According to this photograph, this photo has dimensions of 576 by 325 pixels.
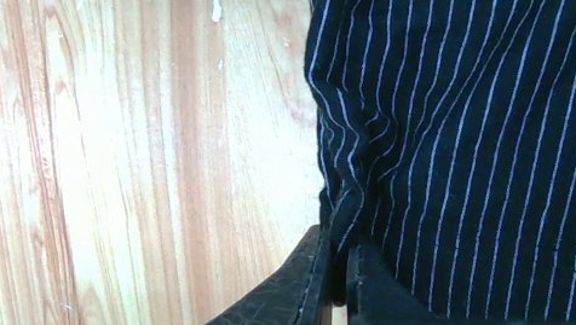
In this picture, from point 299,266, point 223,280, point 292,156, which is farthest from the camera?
point 223,280

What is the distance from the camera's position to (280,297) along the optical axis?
0.097 meters

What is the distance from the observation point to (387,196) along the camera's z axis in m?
0.142

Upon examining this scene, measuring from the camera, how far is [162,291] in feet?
0.628

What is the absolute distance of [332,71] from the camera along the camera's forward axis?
5.57 inches

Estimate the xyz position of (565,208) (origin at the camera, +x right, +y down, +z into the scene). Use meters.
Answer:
(0.070, 0.012, 0.122)

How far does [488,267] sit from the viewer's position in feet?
0.438

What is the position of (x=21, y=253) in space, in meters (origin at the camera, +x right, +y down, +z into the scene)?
(-0.103, 0.036, 0.218)

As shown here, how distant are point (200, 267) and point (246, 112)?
57 mm

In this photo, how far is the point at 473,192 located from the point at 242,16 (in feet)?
0.274

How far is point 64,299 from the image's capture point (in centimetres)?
21.3

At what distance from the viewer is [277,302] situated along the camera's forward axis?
9.4cm

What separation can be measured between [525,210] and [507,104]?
0.092ft

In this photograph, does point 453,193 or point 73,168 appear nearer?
point 453,193

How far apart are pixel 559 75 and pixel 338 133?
0.191ft

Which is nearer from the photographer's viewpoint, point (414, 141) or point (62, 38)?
point (414, 141)

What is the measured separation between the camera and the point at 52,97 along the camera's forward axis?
0.194 m

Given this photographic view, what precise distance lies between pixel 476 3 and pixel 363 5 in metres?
0.029

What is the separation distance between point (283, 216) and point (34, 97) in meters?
0.101

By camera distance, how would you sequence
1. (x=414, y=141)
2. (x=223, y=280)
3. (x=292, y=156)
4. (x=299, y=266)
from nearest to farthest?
(x=299, y=266) < (x=414, y=141) < (x=292, y=156) < (x=223, y=280)

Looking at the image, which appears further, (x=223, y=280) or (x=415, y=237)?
(x=223, y=280)

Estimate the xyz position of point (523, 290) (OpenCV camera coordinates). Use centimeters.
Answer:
(6.3, 3.5, 13.1)

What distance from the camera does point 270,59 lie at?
0.155 m
